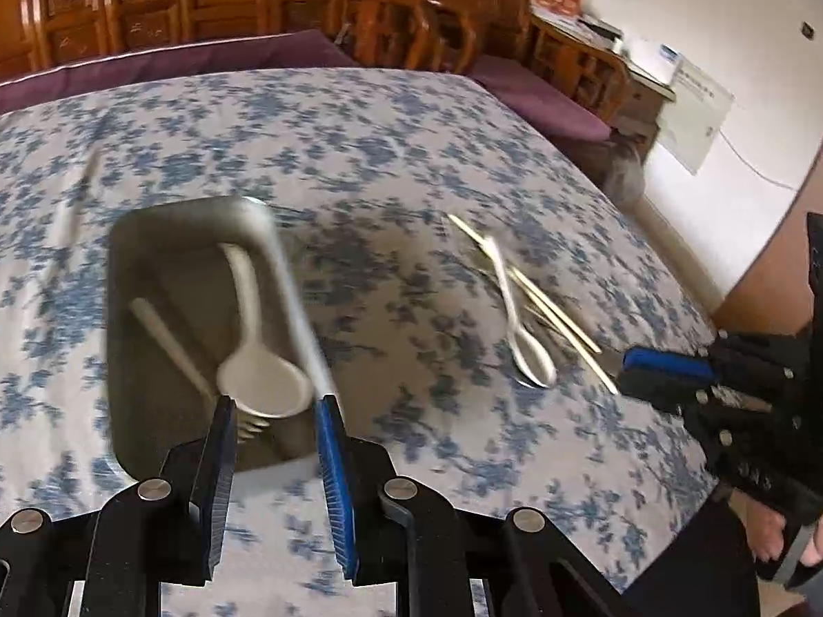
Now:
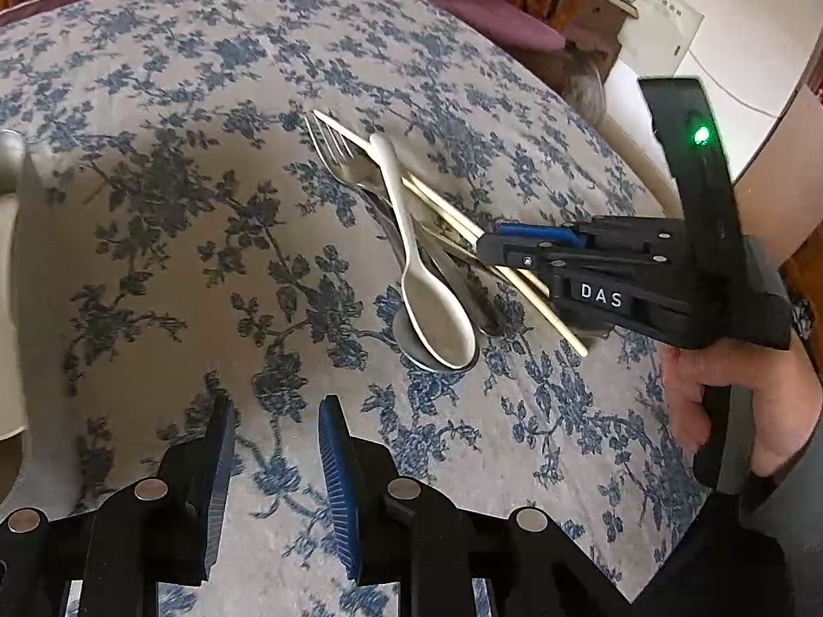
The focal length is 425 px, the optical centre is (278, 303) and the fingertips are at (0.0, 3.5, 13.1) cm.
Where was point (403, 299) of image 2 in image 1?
[511, 346]
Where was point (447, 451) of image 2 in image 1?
[538, 438]
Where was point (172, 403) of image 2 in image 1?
[381, 401]
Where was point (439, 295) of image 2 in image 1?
[532, 346]
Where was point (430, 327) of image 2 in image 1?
[527, 364]
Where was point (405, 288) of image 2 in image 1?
[511, 340]
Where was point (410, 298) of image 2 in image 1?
[516, 346]
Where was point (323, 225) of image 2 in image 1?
[459, 296]
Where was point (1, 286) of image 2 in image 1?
[252, 314]
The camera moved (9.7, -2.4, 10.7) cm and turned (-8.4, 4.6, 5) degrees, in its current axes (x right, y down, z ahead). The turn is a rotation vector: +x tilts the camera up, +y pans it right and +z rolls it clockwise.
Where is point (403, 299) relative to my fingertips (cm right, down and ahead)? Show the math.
Same point in image 1: (511, 346)
Lens distortion: too large to triangulate
Depth ~ 20.2 cm
Right of the camera ~ 6.1 cm
Down from the camera ~ -0.2 cm
Offset = (right, down, depth) - fingertips = (6.1, -0.2, 20.2) - (0.0, 3.5, 13.1) = (6.1, -3.7, 7.1) cm
Between the fingers? no
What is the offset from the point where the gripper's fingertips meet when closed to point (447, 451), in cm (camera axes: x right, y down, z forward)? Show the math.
Same point in image 1: (538, 438)
Lens distortion: too large to triangulate
Depth ~ 17.5 cm
Right of the camera ~ 7.7 cm
Down from the camera ~ 6.7 cm
Offset = (right, down, depth) - fingertips = (7.7, 6.7, 17.5) - (0.0, 3.5, 13.1) = (7.7, 3.2, 4.4) cm
Between the fingers? no
